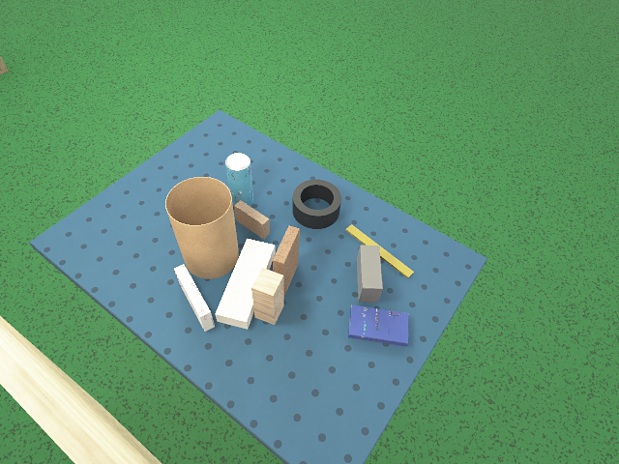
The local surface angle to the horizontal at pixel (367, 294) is 90°.
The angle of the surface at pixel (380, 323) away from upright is 90°.
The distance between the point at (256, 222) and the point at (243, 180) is 10 cm.
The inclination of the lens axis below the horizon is 53°.
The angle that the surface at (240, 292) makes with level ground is 0°.
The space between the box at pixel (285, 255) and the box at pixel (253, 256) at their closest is 3 cm.
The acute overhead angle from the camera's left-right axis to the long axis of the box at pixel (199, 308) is 57°.
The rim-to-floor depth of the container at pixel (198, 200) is 17 cm.
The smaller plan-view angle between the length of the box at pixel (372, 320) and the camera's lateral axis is 8°.
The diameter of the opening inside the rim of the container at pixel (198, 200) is 12 cm.
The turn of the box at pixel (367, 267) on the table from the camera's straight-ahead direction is 2°.
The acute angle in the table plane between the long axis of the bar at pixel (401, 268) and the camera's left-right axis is 44°.
